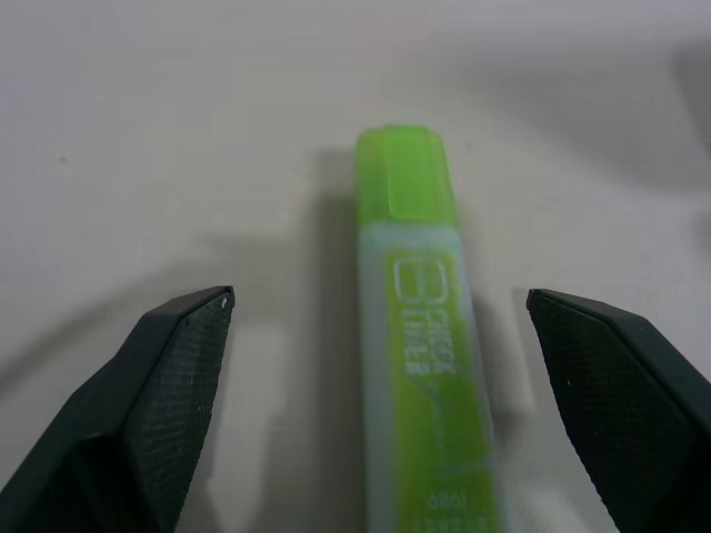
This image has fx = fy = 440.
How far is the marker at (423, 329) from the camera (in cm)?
8.8
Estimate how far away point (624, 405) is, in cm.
6.9
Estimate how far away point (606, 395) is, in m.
0.074
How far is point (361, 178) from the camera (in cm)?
10.8
